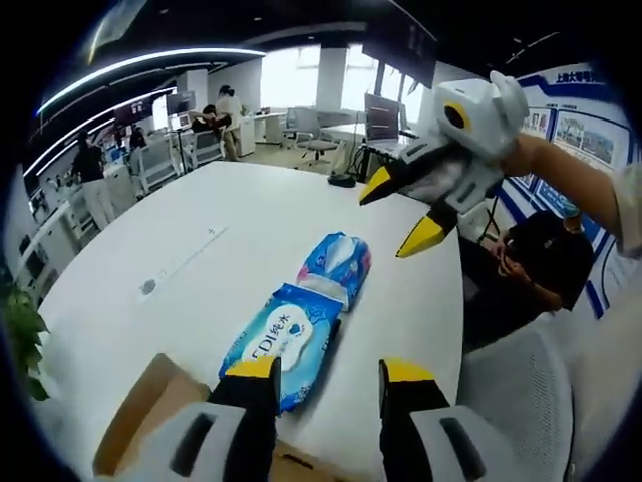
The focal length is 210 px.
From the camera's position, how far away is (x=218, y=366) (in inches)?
9.75

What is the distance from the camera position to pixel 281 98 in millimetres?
3524

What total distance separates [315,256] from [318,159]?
9.916 feet

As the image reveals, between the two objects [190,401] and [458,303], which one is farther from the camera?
[458,303]

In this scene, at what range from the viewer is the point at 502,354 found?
0.215 m

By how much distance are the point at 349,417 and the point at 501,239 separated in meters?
1.048

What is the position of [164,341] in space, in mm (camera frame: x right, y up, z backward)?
(-279, -133, -253)

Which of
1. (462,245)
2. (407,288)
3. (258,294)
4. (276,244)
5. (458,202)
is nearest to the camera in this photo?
(458,202)

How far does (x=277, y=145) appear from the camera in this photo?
396.4cm

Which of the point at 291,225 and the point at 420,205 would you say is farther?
the point at 420,205

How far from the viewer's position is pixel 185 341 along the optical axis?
26.3cm

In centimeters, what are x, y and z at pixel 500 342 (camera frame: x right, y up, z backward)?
(26.1, -12.4, -23.1)

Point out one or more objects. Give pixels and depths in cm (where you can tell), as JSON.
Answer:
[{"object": "smaller flowered tissue pack", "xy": [336, 269], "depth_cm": 33.2}, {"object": "table", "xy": [150, 240], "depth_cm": 43.1}, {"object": "grey chair", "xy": [522, 392]}]

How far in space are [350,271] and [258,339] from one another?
0.175m

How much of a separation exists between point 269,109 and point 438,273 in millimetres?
4927

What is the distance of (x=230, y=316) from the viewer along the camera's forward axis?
0.311 meters

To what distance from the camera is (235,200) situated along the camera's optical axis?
59.2 centimetres

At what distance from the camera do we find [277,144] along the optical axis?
156.56 inches
